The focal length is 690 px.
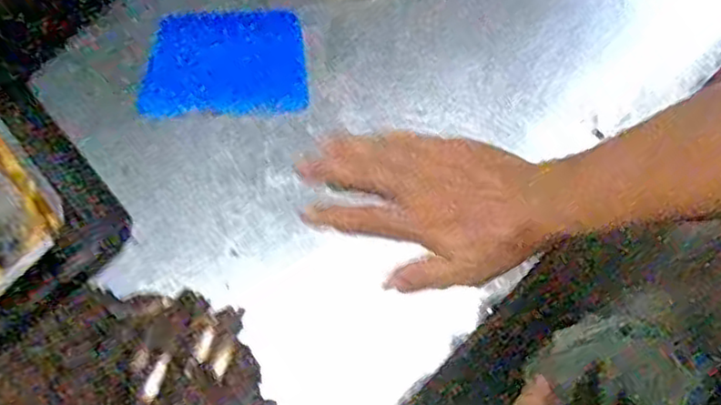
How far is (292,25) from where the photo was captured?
0.559 meters

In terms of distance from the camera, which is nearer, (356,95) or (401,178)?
(401,178)

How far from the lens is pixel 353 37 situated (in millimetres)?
548

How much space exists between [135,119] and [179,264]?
0.123 meters

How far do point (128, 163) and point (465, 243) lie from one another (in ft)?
0.890

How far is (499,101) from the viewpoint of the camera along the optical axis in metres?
0.507

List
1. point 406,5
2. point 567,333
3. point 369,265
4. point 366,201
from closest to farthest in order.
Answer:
point 567,333 → point 366,201 → point 369,265 → point 406,5

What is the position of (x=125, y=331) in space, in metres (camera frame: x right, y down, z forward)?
(-0.160, 0.089, 0.502)

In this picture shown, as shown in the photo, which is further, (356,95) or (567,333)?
(356,95)

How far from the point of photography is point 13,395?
47.5 cm

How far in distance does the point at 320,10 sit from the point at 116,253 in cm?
23.9

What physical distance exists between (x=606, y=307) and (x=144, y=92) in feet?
1.271

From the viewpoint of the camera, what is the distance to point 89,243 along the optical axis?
20.62 inches

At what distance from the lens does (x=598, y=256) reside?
0.378m

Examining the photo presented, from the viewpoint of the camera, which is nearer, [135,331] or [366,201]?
[366,201]

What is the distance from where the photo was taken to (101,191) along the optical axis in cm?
54.5

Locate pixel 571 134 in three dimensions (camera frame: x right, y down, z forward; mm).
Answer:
(153, -50, 491)

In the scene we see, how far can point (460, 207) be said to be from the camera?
1.417 feet

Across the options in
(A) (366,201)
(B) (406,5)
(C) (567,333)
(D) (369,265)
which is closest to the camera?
(C) (567,333)

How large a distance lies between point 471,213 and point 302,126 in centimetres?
16.3

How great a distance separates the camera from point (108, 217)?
1.751 ft

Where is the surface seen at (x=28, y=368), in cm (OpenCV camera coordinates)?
(-21.4, 10.9, 48.6)

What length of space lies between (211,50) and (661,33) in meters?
0.348
